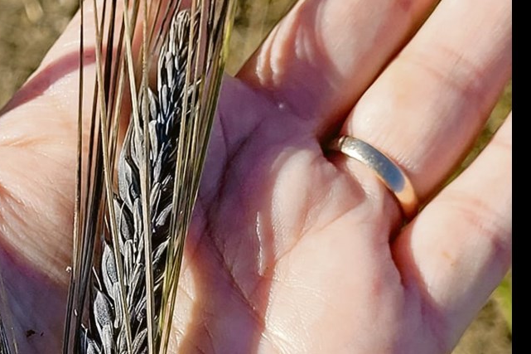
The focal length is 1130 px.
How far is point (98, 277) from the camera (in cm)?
20.5
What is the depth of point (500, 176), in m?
0.224
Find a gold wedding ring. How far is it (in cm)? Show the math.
Pixel: (380, 171)
Endpoints: (341, 135), (417, 205)
Size in pixels = sqrt((417 - 341)^2 + (205 - 135)^2) = 103 px
Physical size ≈ 2.1 cm
Distance from the camera = focal length * physical size / size in pixels = 1130 * 2.1 / 103 = 23.0 cm
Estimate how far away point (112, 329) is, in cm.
20.0
